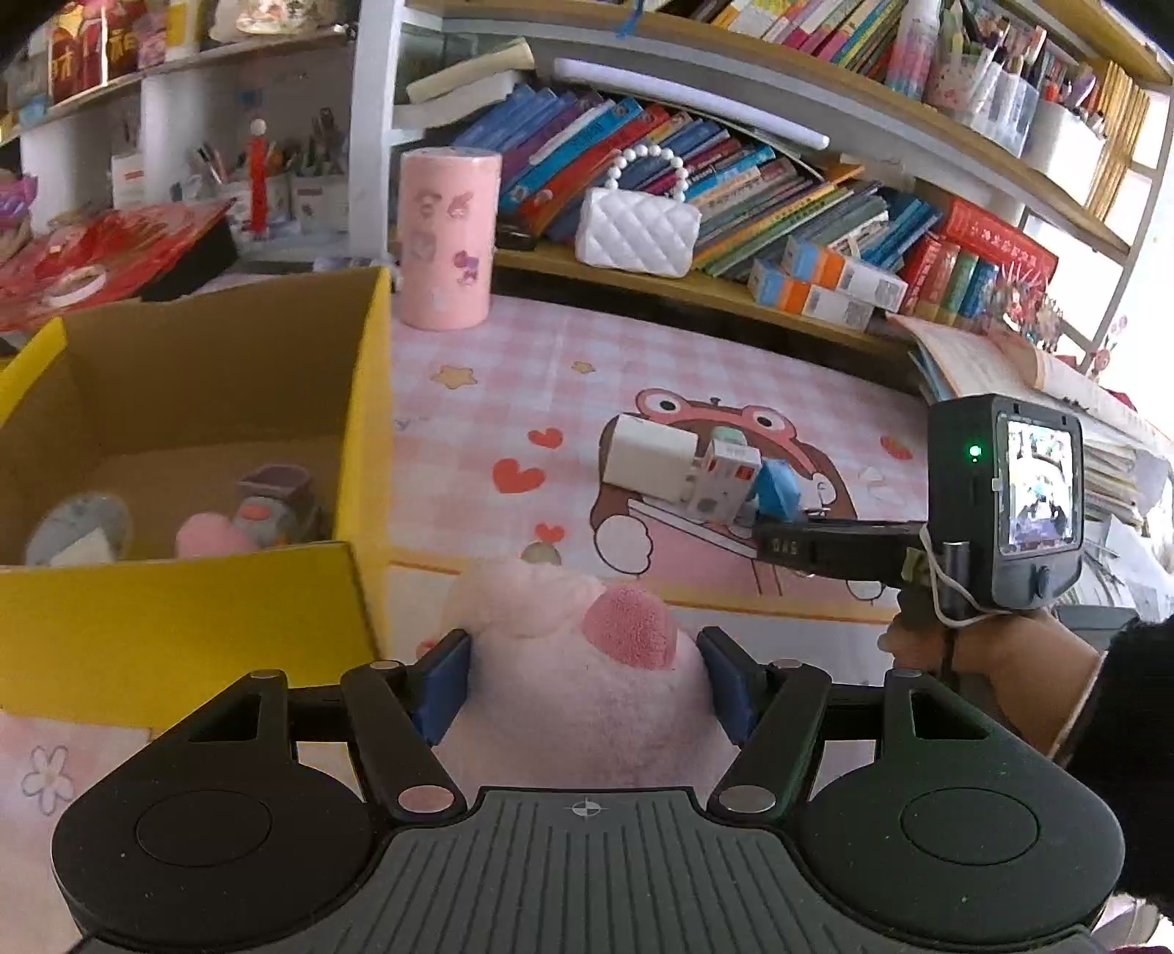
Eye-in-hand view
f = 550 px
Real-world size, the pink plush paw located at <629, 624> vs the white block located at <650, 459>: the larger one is the white block.
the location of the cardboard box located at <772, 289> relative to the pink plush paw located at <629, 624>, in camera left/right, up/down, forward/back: 193 millimeters right, 267 millimeters up and 430 millimeters forward
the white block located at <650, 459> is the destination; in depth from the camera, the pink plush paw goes farther
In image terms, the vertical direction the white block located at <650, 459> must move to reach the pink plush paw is down.
